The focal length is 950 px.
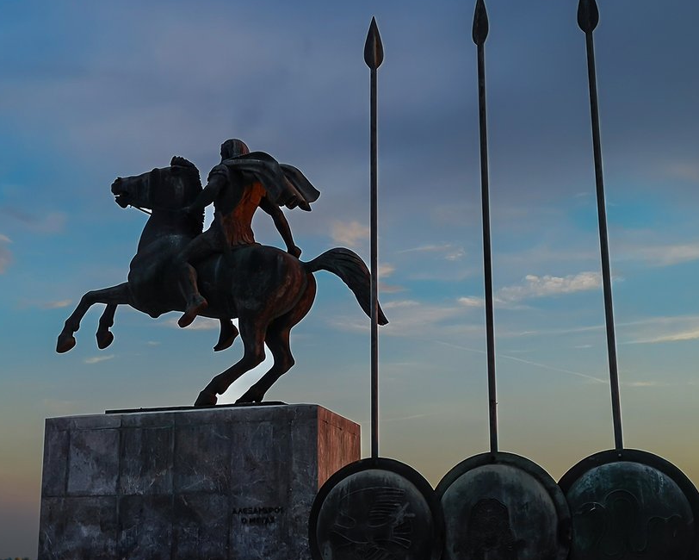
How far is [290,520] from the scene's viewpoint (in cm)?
1195

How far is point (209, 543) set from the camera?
12.1m

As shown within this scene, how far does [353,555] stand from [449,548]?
2.22 feet

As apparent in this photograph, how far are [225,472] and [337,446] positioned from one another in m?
1.64

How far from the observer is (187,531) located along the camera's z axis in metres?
12.3

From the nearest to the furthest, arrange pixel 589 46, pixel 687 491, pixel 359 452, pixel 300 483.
pixel 687 491 → pixel 589 46 → pixel 300 483 → pixel 359 452

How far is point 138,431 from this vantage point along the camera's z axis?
1287 cm

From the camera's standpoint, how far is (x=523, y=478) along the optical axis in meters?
6.47

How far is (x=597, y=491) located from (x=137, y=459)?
793cm

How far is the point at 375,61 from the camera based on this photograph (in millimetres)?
7825

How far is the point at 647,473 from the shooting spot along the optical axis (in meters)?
6.29

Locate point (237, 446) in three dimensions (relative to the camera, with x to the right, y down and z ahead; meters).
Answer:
(-1.49, 2.21, 12.44)

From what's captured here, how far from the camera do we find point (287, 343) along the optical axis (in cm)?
1403

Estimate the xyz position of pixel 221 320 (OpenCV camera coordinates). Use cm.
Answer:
(-195, 62, 1435)

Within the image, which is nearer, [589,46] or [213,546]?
[589,46]

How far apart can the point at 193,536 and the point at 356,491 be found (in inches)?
242

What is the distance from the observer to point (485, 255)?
702 centimetres

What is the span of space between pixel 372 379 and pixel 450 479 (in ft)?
3.12

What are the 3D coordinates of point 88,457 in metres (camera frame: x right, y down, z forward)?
(-3.65, 2.49, 12.96)

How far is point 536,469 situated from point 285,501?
20.2 ft

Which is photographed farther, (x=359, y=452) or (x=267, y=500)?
(x=359, y=452)

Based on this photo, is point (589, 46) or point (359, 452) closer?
point (589, 46)

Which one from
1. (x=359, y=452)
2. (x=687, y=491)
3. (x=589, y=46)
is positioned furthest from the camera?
(x=359, y=452)
